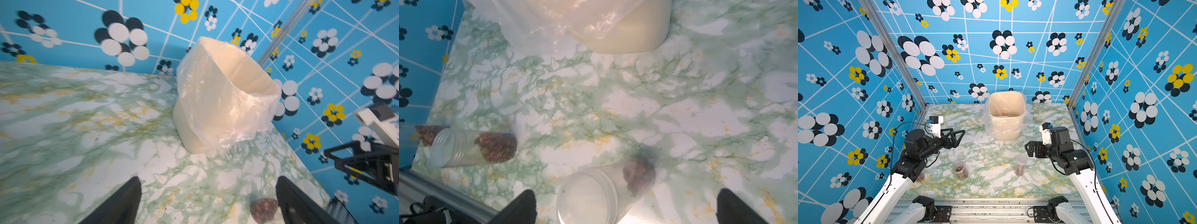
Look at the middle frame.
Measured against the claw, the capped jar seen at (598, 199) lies left.
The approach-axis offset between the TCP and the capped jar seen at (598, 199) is 4.3 centimetres.
